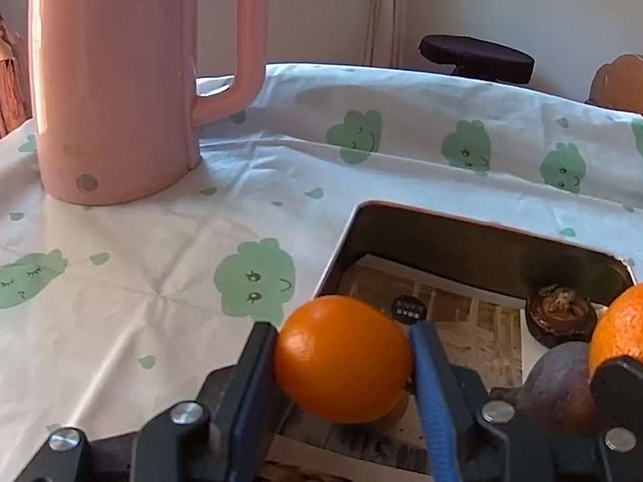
<question>would the tall pink kettle travel farther from the camera or closer to it on its way to the small orange seen at (340, 353)?</question>
<answer>Closer</answer>
<question>Along the horizontal axis of the image, is the small orange seen at (340, 353) left or right of the tall pink kettle?</question>
<answer>Right</answer>
<question>Does the small orange seen at (340, 353) have a width above 68mm? (Y/N)</question>
<answer>N</answer>
<question>Which direction in the image, down or up, should the tall pink kettle be moved toward the small orange seen at (340, 353)?</question>
<answer>Down</answer>
